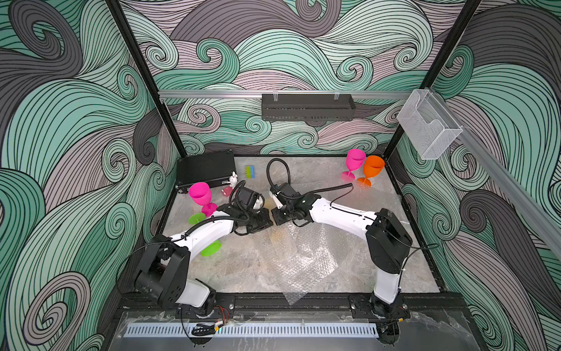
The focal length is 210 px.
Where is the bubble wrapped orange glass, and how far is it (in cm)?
(373, 165), 99.4 cm
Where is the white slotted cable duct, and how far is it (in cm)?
(365, 329), 70.8 cm
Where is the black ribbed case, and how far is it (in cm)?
(216, 167), 119.7 cm
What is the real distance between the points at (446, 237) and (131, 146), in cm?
129.9
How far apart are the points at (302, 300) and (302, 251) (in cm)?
17.2
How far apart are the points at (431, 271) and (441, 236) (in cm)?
14.9
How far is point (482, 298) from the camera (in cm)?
70.0
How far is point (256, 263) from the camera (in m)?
0.852
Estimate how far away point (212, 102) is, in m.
1.024
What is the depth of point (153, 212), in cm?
97.4
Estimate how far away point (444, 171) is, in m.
0.860
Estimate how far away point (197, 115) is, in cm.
107.9
